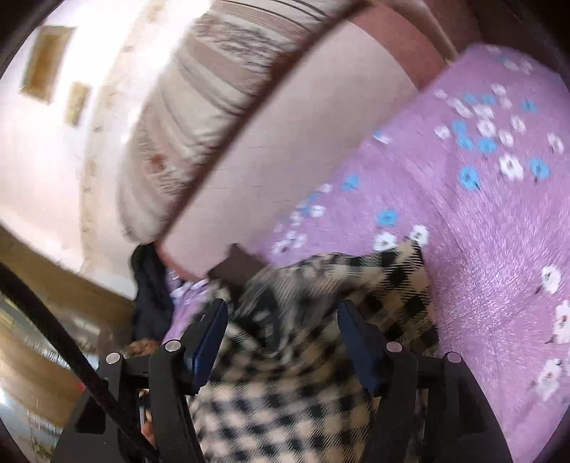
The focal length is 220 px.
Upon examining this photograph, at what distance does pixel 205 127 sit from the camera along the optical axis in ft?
0.990

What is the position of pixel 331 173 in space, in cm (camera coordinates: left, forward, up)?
(-8.3, 34.7, 12.0)

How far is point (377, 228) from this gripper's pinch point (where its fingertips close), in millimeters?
143

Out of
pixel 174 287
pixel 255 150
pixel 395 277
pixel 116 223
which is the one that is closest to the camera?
pixel 395 277

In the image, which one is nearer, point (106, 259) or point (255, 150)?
point (255, 150)

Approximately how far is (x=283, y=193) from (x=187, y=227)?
23.9 cm

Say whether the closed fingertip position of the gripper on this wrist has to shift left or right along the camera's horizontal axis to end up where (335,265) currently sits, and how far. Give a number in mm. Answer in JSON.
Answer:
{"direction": "right", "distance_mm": 47}

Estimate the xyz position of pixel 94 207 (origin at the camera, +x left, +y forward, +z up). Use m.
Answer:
(0.862, 0.728, 0.176)

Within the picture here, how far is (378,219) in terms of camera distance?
0.716ft

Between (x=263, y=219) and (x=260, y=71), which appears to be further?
(x=263, y=219)

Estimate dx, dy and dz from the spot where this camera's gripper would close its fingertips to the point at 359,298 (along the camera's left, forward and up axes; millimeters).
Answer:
(-61, 31, -5)

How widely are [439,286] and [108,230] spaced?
1.222 m

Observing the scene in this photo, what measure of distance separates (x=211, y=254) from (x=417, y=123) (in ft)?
1.616

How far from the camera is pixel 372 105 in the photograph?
0.264m

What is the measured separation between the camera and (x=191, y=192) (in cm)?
41.0

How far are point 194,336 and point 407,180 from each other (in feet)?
0.774

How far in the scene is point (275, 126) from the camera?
12.14 inches

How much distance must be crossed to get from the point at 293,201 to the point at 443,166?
0.875 feet

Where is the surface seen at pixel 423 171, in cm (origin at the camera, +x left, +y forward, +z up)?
(-14.9, 18.5, 7.7)

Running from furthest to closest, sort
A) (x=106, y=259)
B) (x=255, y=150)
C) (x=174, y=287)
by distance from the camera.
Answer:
(x=106, y=259) > (x=174, y=287) > (x=255, y=150)

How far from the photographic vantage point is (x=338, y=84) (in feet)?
0.826

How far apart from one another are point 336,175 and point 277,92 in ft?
0.523

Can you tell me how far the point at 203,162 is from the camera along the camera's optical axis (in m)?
0.350

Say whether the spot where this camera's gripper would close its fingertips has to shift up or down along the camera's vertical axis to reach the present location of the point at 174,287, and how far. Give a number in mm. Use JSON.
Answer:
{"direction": "down", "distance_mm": 107}

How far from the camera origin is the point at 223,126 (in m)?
0.304

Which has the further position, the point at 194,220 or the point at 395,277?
the point at 194,220

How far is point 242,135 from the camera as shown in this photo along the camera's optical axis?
12.76 inches
